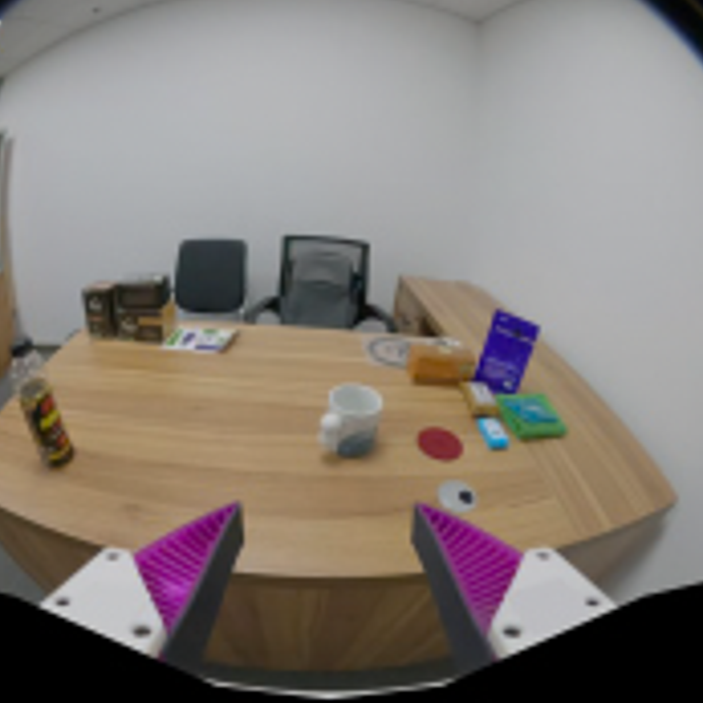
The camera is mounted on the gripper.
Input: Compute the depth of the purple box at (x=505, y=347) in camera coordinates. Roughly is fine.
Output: Roughly 82 cm from the viewpoint.
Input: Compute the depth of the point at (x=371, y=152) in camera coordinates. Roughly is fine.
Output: Roughly 179 cm from the viewpoint.
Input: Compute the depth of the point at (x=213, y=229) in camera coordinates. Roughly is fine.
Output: Roughly 187 cm from the viewpoint.
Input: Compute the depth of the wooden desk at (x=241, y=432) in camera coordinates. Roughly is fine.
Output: Roughly 60 cm from the viewpoint.
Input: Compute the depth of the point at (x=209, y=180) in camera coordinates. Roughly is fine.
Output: Roughly 174 cm from the viewpoint.
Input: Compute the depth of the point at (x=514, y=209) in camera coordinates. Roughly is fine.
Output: Roughly 150 cm from the viewpoint.
